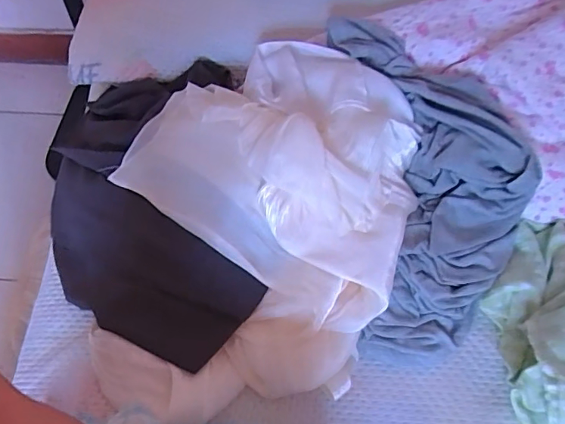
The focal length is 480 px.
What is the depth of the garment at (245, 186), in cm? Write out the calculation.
Opposite edges: (163, 106), (385, 307)
Real size ≈ 38.1 cm
Size in the image = √((385 - 163)² + (307 - 106)²) = 299 px
Depth = focal length × real size / size in the image = 480 × 38.1 / 299 = 61.2 cm
